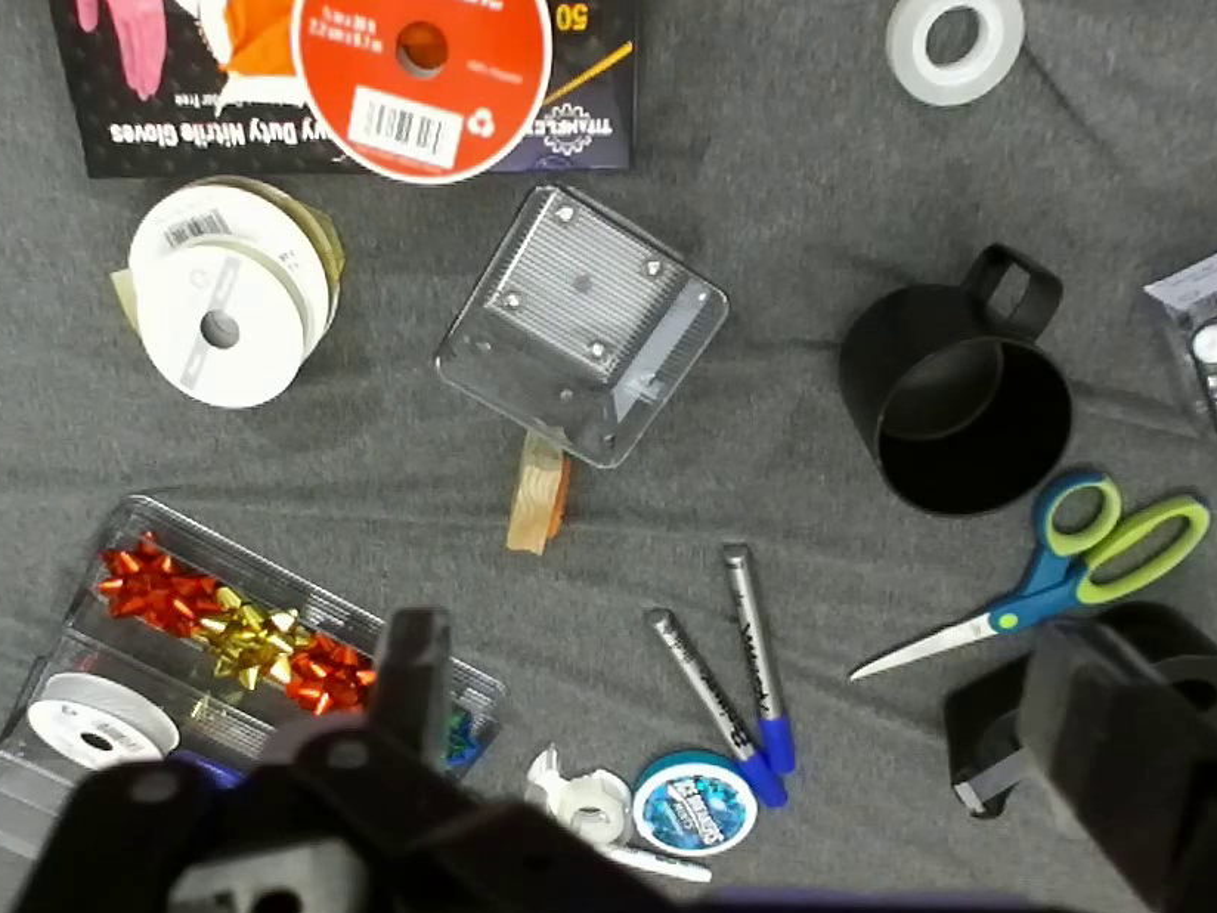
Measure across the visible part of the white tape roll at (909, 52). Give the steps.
Actual size: about 5.7 cm
Opposite edges: (886, 53), (1019, 53)
Apparent size = 1019 - 886 = 133 px
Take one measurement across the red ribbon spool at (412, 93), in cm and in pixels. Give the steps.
Actual size: about 9.4 cm
Opposite edges: (309, 93), (545, 93)
Apparent size = 545 - 309 = 236 px
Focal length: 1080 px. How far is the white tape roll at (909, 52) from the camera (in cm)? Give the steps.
Depth = focal length * actual size / apparent size = 1080 * 5.7 / 133 = 46.3 cm
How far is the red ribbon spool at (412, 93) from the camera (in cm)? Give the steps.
Depth = focal length * actual size / apparent size = 1080 * 9.4 / 236 = 43.0 cm
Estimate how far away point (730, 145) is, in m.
0.516
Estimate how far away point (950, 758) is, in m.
0.650
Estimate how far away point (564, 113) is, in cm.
45.7
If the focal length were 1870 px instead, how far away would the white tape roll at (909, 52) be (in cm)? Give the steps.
Depth = focal length * actual size / apparent size = 1870 * 5.7 / 133 = 80.1 cm
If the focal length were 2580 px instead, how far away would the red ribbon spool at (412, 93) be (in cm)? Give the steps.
Depth = focal length * actual size / apparent size = 2580 * 9.4 / 236 = 102.8 cm
